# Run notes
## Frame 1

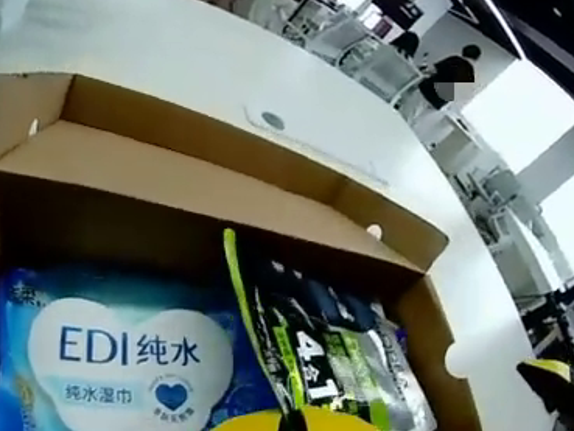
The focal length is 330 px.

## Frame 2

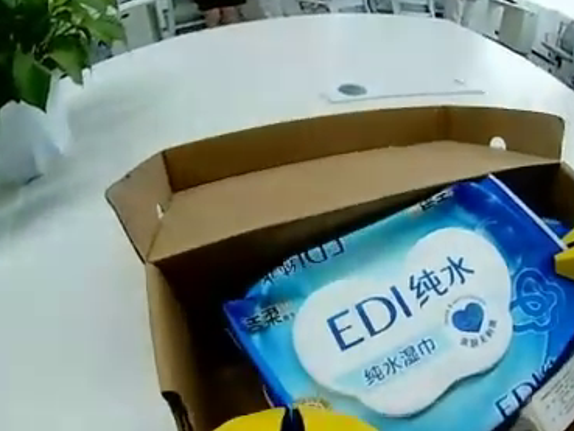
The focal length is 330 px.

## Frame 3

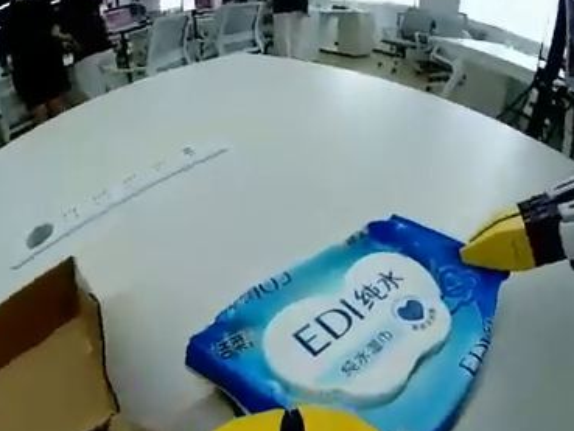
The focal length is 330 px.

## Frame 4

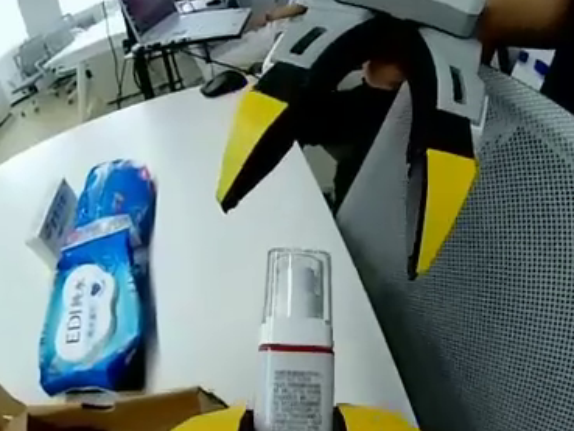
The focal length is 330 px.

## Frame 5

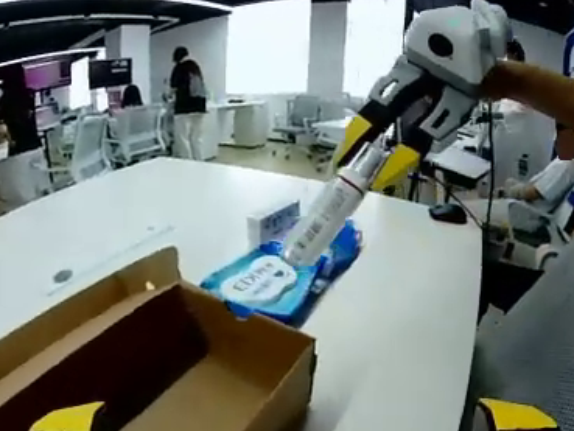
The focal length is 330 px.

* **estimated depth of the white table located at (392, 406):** 26.9 centimeters
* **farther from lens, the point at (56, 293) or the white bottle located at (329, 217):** the point at (56, 293)
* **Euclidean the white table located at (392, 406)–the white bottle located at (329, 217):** 19.6 centimeters
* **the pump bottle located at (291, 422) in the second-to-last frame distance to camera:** 9.0 centimeters
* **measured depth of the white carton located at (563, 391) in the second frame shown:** 10.3 centimeters
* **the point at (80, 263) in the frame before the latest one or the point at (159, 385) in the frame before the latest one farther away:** the point at (80, 263) in the frame before the latest one
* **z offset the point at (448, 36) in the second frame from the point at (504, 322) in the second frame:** 62.6 centimeters
